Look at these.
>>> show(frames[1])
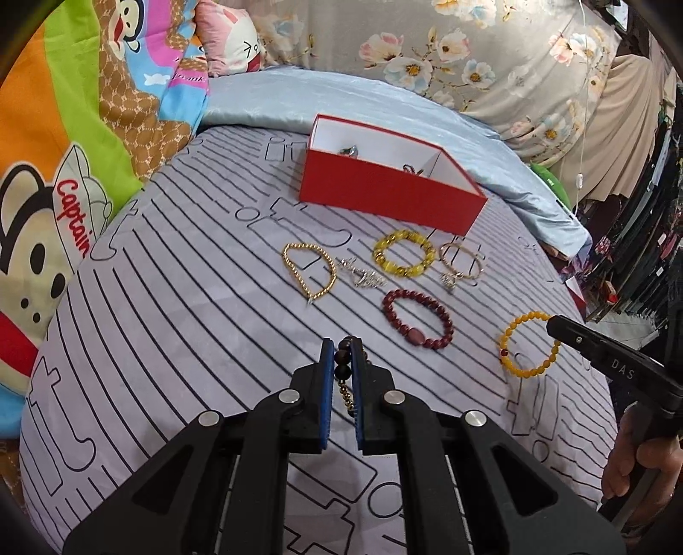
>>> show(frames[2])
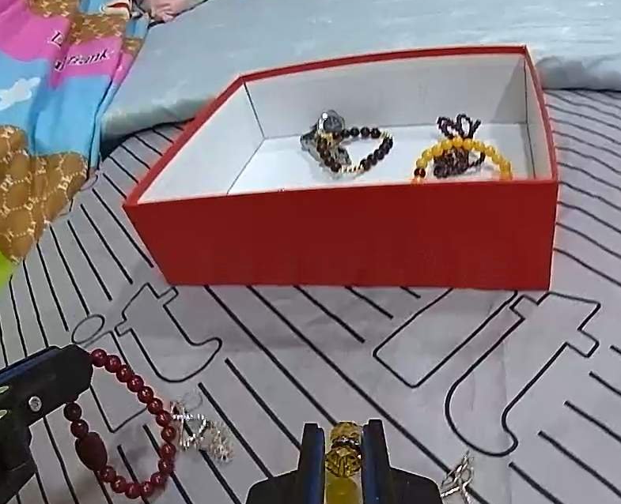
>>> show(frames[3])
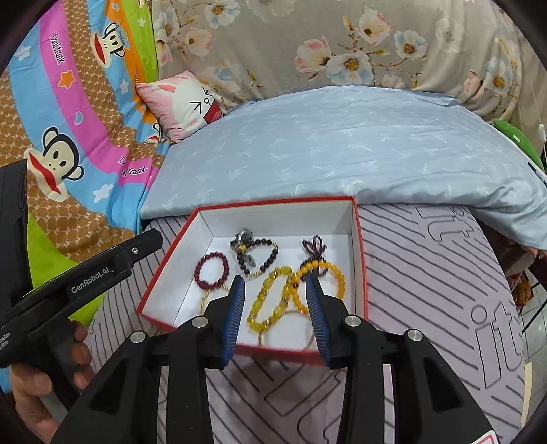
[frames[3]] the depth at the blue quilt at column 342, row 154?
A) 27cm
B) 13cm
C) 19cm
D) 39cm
D

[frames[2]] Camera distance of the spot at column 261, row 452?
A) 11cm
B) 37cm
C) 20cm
C

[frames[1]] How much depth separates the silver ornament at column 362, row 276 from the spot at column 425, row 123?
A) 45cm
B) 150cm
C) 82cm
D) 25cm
A

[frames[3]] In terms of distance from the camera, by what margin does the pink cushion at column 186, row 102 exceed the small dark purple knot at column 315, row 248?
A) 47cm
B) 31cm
A

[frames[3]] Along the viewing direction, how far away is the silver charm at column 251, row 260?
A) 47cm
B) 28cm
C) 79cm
B

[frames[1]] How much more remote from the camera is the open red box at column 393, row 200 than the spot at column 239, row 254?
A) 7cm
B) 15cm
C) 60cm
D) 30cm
A

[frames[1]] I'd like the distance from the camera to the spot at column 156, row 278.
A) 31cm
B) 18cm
B

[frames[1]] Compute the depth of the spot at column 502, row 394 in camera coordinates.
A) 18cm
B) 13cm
A

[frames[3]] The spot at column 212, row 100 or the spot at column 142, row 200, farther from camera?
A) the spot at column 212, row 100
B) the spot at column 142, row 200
A

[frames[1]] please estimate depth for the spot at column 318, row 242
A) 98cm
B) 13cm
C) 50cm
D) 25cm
D

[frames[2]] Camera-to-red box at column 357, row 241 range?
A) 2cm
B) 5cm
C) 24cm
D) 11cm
C

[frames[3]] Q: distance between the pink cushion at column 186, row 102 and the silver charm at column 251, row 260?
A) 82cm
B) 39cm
A

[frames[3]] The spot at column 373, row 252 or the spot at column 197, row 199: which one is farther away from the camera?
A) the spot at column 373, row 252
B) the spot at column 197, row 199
B

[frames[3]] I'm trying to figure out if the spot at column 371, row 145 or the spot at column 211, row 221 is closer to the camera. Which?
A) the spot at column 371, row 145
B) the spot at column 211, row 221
B

